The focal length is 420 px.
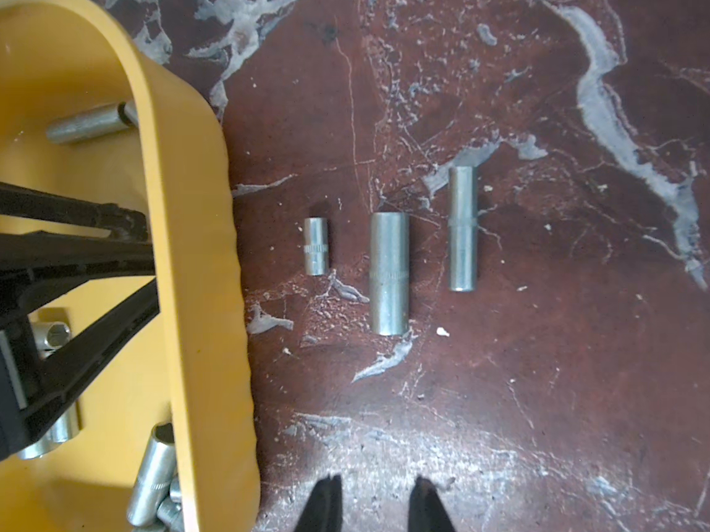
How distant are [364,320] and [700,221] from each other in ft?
0.454

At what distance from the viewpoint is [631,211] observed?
159 millimetres

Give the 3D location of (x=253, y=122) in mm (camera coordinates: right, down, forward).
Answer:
(-48, -64, 200)

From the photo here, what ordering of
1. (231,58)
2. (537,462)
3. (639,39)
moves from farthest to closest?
(231,58), (537,462), (639,39)

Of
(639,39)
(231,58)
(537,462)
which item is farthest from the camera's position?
(231,58)

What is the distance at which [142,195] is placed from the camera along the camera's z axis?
0.707 feet

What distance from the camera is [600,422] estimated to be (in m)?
0.168

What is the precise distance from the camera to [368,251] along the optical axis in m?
0.189

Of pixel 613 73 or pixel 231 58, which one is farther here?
pixel 231 58

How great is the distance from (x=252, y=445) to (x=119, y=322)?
7.9 centimetres

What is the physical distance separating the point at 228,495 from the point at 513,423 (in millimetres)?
121

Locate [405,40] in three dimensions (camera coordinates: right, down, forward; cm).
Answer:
(2.2, -9.0, 17.7)

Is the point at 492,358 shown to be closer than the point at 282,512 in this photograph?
Yes

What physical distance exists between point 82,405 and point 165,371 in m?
0.059

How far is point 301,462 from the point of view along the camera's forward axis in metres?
0.207

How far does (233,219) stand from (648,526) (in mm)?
220

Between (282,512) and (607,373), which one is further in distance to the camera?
(282,512)

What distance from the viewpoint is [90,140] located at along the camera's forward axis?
222mm

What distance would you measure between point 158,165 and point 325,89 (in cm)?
8.4

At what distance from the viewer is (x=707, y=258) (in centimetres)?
15.3

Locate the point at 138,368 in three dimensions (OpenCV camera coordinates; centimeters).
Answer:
(-11.4, 5.1, 22.5)

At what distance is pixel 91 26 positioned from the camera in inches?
5.81

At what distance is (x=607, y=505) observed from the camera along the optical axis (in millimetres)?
170
